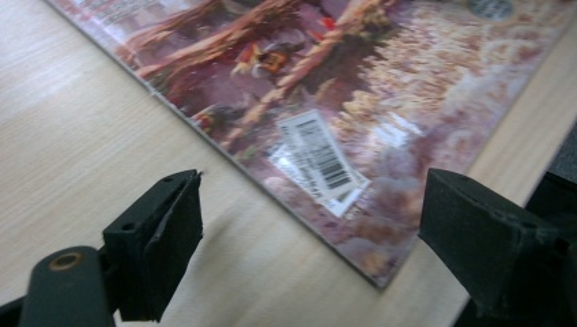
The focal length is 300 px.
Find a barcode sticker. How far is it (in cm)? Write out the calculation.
Pixel: (320, 164)
Endpoints: (295, 166), (336, 145)
Size in pixels = sqrt((336 - 295)^2 + (166 - 145)^2) = 46 px
Actual size: about 1.9 cm
Distance = focal length * actual size / size in pixels = 300 * 1.9 / 46 = 12.4 cm
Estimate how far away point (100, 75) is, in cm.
14.6
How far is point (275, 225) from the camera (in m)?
0.111
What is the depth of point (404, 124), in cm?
12.5
